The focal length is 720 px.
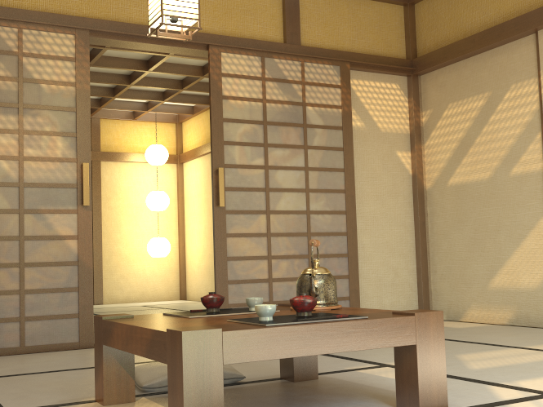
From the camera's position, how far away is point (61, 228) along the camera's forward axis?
4.99m

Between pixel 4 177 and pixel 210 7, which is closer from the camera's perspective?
pixel 4 177

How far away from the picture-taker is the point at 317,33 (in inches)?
247

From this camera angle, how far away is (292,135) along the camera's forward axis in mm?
5945

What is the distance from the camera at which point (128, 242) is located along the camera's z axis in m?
11.4

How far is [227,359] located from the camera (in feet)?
7.16

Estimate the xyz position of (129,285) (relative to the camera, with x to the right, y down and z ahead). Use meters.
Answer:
(-2.23, 1.29, 11.33)

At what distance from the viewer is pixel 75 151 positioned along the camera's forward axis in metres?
5.09

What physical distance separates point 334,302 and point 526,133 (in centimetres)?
324

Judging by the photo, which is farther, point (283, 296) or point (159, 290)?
point (159, 290)

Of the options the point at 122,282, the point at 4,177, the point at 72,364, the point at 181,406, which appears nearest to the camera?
the point at 181,406

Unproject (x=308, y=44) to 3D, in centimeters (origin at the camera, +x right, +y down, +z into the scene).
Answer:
(31, -136, 622)

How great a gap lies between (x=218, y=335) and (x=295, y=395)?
905mm

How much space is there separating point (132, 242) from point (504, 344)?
7.90 metres

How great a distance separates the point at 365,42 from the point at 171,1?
3029 mm

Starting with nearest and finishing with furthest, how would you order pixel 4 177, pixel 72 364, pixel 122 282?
1. pixel 72 364
2. pixel 4 177
3. pixel 122 282

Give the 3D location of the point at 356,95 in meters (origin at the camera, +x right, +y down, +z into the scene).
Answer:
(0.75, -0.96, 6.41)

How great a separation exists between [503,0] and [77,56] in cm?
333

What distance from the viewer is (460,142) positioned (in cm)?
622

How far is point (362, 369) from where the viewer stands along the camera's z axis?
3572mm

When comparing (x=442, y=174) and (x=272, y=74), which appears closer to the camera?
(x=272, y=74)

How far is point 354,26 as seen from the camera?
647cm

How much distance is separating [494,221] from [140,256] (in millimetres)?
6831
